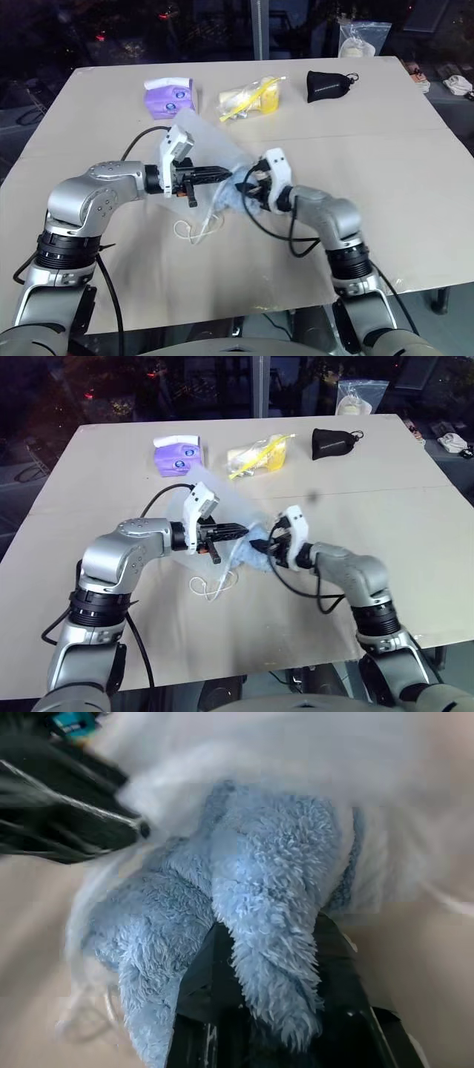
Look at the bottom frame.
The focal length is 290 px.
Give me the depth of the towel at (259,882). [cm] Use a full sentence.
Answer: Along the camera's viewing axis, the towel at (259,882) is 6.3 cm out.
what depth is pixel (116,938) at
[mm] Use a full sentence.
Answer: From the lens, pixel (116,938) is about 103 mm away.
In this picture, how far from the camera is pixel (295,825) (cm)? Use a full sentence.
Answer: The distance between the lens and pixel (295,825) is 6.9 cm.
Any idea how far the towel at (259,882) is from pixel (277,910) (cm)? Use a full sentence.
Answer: The distance separating the towel at (259,882) and pixel (277,910) is roughly 0.8 cm.
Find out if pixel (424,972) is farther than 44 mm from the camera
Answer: yes
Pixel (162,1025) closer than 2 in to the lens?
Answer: no
